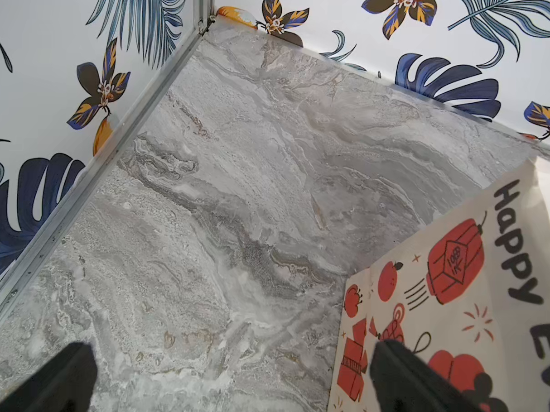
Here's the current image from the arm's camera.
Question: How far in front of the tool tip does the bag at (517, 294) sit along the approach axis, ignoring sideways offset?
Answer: Around 0.062m.

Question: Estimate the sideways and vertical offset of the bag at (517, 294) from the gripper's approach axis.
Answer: 0.155m right / 0.036m down.

